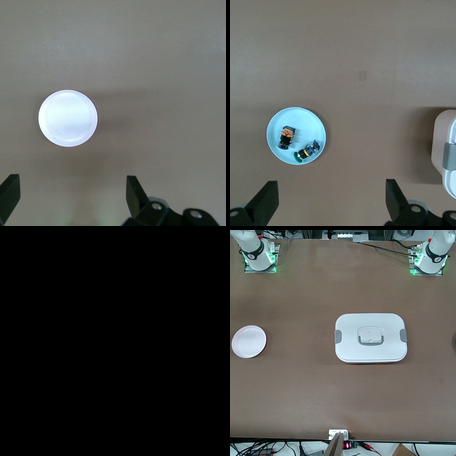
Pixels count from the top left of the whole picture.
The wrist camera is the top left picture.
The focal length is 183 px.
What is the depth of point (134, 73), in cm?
56.2
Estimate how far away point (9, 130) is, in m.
0.596
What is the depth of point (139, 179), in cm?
64.8
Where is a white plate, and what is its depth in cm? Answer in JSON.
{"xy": [68, 118], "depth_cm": 58.5}
